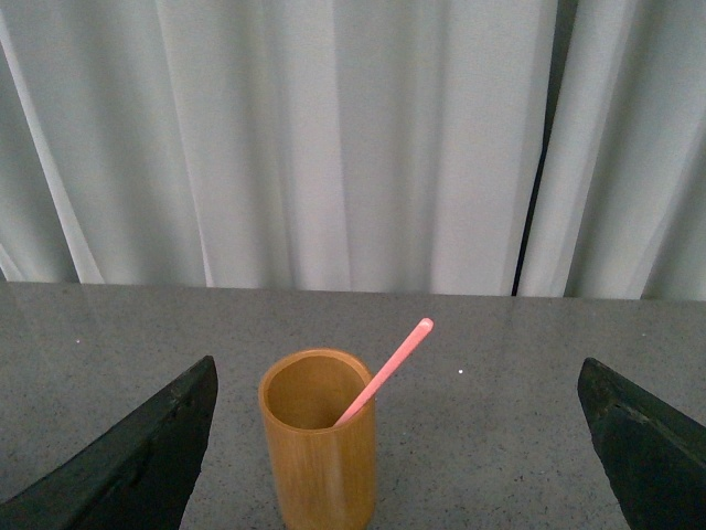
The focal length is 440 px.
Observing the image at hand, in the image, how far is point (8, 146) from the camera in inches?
23.22

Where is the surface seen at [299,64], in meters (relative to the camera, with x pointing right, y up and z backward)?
(-0.062, 0.234, -0.498)

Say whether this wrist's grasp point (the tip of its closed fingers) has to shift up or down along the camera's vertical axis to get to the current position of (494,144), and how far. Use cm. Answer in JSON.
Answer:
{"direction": "up", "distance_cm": 17.6}

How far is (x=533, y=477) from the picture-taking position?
38.3 centimetres

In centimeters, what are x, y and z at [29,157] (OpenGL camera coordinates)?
(-44.6, 15.6, -59.8)

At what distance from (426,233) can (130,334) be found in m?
0.42

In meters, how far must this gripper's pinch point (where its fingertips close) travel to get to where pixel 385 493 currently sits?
0.32

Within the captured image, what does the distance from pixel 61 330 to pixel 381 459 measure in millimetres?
467

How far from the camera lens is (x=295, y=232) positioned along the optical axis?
2.083ft

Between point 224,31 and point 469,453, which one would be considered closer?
point 469,453

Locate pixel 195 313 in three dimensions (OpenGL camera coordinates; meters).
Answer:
(-0.221, -0.060, -0.613)

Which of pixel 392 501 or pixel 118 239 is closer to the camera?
pixel 392 501

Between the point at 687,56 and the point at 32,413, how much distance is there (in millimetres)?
802

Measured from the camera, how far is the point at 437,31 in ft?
1.60

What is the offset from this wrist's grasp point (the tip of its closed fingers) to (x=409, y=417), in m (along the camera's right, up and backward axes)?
(0.049, -0.127, -0.345)

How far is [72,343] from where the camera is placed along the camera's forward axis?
22.06 inches

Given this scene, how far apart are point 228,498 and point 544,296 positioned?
492 mm

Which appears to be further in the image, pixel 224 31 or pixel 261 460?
pixel 224 31

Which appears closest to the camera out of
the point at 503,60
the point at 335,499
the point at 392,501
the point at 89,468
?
the point at 89,468

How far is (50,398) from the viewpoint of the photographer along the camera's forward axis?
18.91 inches

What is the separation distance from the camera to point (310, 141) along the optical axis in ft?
1.78

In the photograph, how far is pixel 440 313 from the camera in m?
0.60

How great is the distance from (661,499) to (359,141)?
0.51m

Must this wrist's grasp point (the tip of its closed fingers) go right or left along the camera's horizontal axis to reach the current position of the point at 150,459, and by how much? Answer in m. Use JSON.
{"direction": "left", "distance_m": 0.042}

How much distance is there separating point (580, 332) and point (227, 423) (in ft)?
1.44

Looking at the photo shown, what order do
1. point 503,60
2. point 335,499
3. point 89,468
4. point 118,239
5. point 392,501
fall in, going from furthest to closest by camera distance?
point 118,239
point 503,60
point 392,501
point 335,499
point 89,468

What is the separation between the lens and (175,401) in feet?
0.27
